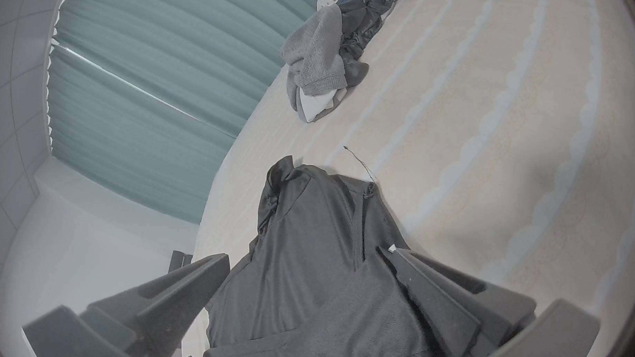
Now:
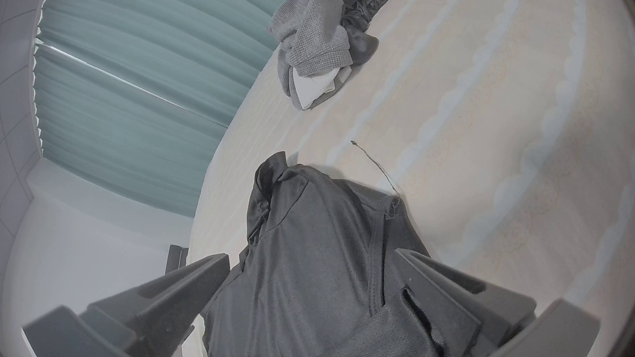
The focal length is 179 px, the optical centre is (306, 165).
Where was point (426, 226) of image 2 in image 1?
[393, 202]
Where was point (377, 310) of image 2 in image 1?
[359, 266]
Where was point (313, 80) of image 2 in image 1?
[315, 99]
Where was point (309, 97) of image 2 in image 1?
[313, 112]
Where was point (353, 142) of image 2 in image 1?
[345, 146]
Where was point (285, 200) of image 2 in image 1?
[291, 194]
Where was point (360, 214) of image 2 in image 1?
[346, 196]
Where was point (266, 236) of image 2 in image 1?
[275, 225]
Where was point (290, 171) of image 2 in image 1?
[296, 170]
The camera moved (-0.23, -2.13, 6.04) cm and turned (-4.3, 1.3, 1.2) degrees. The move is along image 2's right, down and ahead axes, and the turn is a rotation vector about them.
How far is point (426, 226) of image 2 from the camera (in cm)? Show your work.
Same point in image 1: (393, 202)
Lens distortion: too large to triangulate
Depth by eye ≈ 10.9 cm
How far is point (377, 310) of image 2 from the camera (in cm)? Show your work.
Same point in image 1: (359, 266)
Lens distortion: too large to triangulate
Depth by eye ≈ 10.0 cm
